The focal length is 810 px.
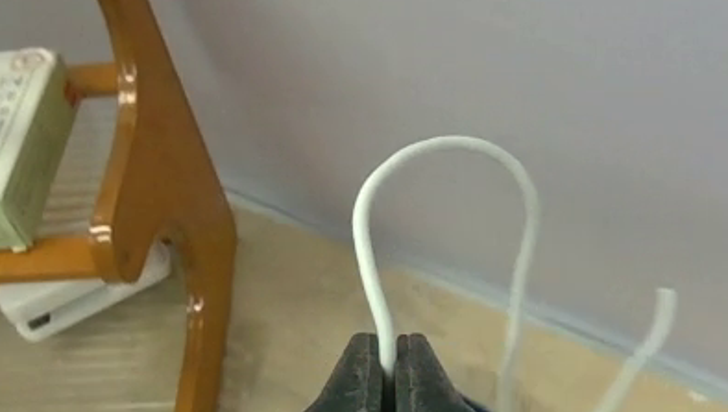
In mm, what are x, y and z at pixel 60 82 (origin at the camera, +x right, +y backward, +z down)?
(-157, -426, -63)

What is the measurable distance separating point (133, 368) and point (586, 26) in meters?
0.356

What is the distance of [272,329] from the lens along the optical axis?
528mm

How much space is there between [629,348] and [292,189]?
245mm

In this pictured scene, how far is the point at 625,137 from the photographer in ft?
1.174

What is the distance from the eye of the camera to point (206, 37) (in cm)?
46.5

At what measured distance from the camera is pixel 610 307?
47.0 cm

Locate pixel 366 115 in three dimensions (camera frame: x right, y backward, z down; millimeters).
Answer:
(2, -444, -49)

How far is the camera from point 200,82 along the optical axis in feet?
1.665

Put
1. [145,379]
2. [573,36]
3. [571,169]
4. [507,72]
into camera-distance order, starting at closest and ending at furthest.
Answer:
[573,36]
[507,72]
[571,169]
[145,379]

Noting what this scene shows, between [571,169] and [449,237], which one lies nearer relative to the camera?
[571,169]

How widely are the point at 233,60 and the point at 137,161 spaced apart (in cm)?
10.1

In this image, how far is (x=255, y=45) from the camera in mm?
448

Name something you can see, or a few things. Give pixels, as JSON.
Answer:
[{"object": "white cable", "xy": [449, 145]}]

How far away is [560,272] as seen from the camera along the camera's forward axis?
469 mm

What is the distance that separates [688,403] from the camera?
0.466 meters

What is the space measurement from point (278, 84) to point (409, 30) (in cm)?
11.2

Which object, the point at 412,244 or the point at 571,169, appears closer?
the point at 571,169
